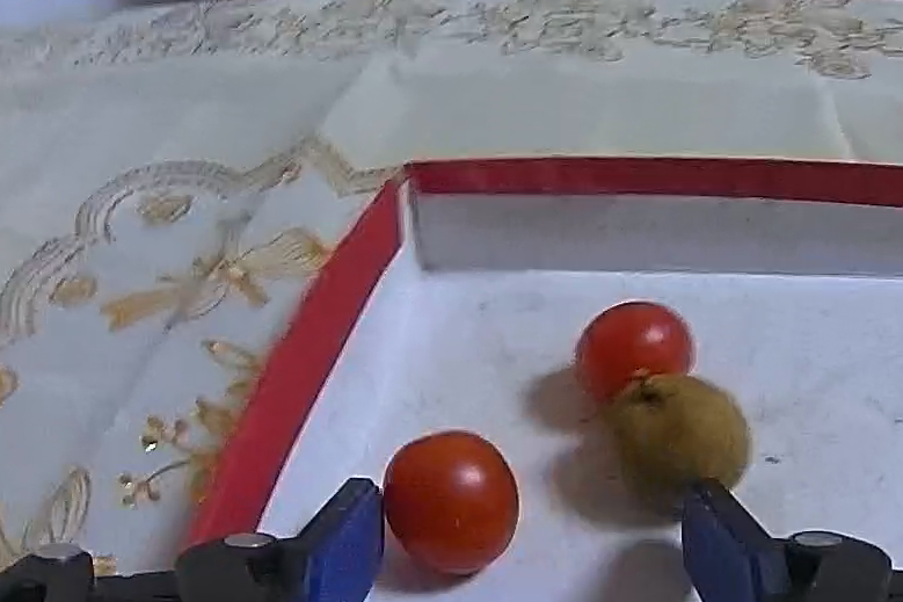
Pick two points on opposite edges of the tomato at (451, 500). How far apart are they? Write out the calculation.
Physical span ~ 2.9 cm
Opposite edges: (440, 432), (464, 577)
Span in pixels = sqrt((464 - 440)**2 + (577 - 432)**2) = 147 px
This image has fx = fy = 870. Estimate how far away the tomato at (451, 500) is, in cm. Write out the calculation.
Depth = focal length * physical span / span in pixels = 870 * 2.9 / 147 = 17.2 cm
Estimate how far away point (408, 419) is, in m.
0.21
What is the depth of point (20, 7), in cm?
71.3
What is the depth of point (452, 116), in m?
0.35
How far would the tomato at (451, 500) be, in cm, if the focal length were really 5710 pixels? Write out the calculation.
Depth = focal length * physical span / span in pixels = 5710 * 2.9 / 147 = 112.6 cm
